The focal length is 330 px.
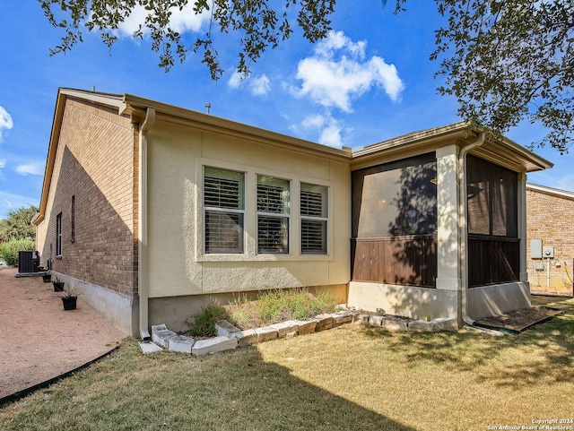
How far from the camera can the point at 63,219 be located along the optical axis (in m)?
11.4

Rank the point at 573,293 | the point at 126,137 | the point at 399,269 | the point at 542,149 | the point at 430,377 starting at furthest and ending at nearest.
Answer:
1. the point at 573,293
2. the point at 399,269
3. the point at 126,137
4. the point at 542,149
5. the point at 430,377

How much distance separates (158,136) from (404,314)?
590cm

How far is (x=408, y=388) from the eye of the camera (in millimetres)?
3701

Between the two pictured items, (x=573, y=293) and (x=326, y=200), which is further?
(x=573, y=293)

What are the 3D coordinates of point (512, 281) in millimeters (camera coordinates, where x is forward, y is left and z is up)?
(8164, -5500, -1618)

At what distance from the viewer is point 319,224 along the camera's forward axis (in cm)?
781

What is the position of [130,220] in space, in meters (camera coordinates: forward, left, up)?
(5.45, 2.55, -0.09)

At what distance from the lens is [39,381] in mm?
3590

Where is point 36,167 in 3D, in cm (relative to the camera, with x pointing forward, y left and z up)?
(2505, 1875, 362)

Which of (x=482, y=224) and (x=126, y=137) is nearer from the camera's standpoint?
(x=126, y=137)

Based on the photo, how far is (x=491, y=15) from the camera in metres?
4.33

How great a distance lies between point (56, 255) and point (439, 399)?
43.5 feet

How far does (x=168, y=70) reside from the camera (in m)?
4.27

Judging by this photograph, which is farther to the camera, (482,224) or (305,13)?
(482,224)

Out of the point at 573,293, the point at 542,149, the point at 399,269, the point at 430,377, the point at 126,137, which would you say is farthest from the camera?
the point at 573,293

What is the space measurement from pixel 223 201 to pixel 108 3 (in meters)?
3.52

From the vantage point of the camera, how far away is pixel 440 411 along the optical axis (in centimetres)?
318

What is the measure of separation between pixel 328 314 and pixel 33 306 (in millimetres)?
6657

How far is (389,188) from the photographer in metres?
7.52

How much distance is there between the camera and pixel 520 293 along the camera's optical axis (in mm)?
8227

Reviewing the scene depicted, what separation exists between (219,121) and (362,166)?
379 centimetres

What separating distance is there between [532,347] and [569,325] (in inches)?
86.9
